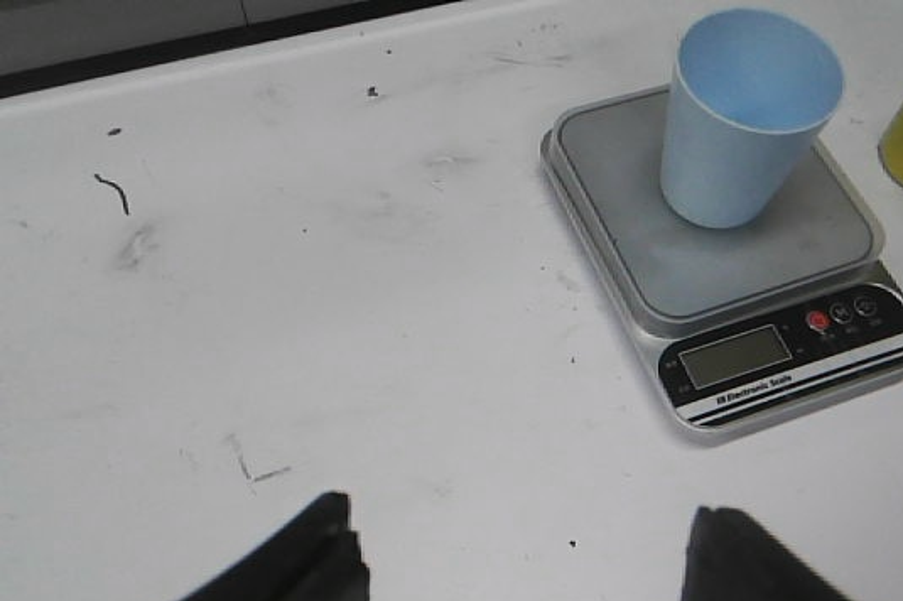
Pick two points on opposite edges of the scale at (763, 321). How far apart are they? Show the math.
Physical span ≈ 14.8 cm
Edge pixels: (615, 304), (852, 185)
Span in the image = √((852 − 615)² + (304 − 185)²) = 265 px
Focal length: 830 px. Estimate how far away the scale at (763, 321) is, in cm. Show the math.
Distance from the camera = focal length × physical span ÷ span in the image = 830 × 14.8 ÷ 265 = 46.4 cm
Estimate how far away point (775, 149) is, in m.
0.36
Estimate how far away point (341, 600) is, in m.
0.11
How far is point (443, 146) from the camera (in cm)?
49.0
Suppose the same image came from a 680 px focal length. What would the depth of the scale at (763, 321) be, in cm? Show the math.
Distance from the camera = focal length × physical span ÷ span in the image = 680 × 14.8 ÷ 265 = 38.0 cm
